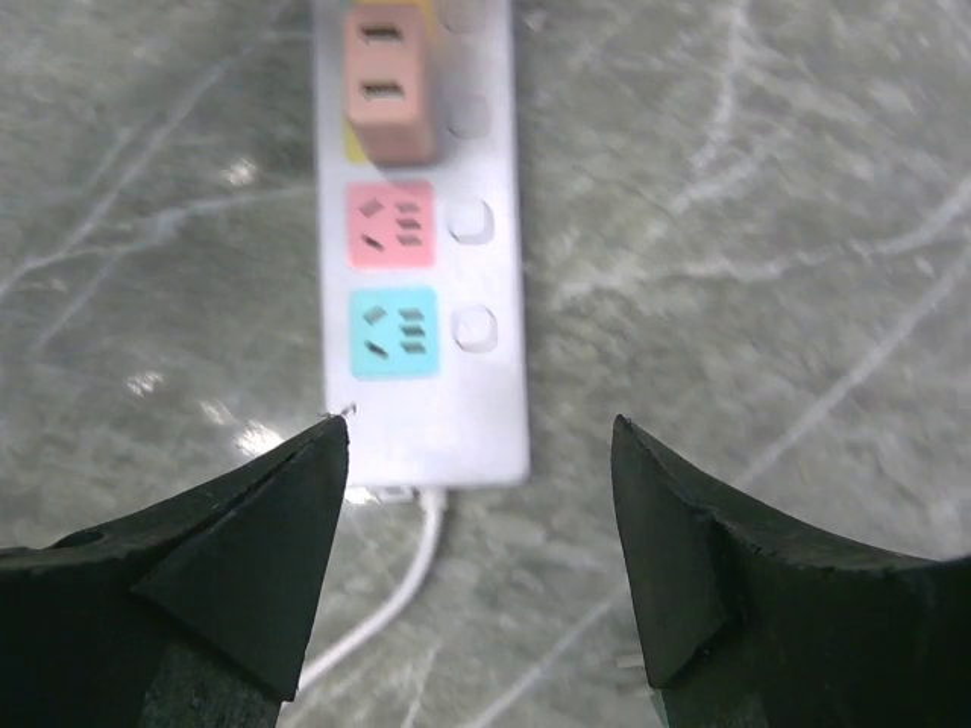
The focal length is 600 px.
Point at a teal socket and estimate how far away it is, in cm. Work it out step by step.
Pixel: (395, 334)
Opposite edges: (393, 289), (395, 378)
Apparent span = sqrt((395 - 393)^2 + (378 - 289)^2) = 89 px
Actual span: about 3.5 cm
Depth = focal length * actual span / apparent span = 600 * 3.5 / 89 = 23.6 cm
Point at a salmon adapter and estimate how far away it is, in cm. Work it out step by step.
Pixel: (387, 76)
Opposite edges: (344, 85), (431, 79)
Apparent span = sqrt((431 - 344)^2 + (85 - 79)^2) = 87 px
Actual span: about 2.8 cm
Depth = focal length * actual span / apparent span = 600 * 2.8 / 87 = 19.3 cm
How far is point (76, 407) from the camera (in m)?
0.264
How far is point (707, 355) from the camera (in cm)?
25.9
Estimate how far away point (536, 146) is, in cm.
26.2
